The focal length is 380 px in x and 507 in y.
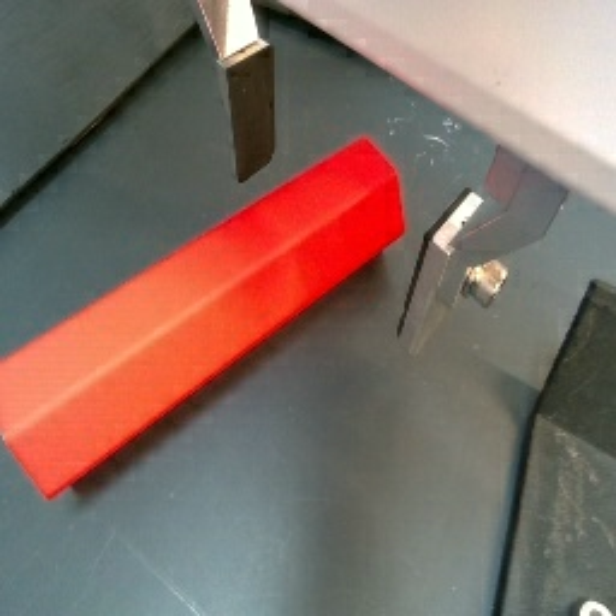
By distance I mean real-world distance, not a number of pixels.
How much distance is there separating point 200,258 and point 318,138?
0.114m

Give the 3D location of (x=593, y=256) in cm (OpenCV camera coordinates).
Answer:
(14.0, -2.0, 17.8)

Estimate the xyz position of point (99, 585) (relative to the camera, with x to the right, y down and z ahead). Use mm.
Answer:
(-66, 68, 123)

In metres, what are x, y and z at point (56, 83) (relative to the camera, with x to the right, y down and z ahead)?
(-0.134, -0.094, 0.204)

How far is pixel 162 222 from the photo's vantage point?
0.629 ft

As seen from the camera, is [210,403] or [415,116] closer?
[210,403]

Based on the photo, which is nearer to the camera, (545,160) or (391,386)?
(545,160)

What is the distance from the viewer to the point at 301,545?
0.127 metres

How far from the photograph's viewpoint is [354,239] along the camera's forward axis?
0.149 meters

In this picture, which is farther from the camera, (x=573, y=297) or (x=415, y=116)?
(x=415, y=116)

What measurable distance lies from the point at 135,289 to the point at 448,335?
4.91 inches

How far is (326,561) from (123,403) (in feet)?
0.252

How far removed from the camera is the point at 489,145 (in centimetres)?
21.4

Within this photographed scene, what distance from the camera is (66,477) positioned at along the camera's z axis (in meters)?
0.117

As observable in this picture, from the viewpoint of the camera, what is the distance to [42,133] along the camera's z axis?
200 mm

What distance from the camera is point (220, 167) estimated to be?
0.686 feet

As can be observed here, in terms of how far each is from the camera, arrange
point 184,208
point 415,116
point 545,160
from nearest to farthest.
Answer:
1. point 545,160
2. point 184,208
3. point 415,116

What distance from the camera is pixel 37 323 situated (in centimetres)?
16.7

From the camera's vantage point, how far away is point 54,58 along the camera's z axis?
0.204 metres

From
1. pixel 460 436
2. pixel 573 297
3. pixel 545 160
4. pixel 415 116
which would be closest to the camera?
pixel 545 160

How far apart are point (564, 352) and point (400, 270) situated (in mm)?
69

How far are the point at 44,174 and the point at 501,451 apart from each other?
0.247 meters

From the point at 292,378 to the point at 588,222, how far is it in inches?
6.34
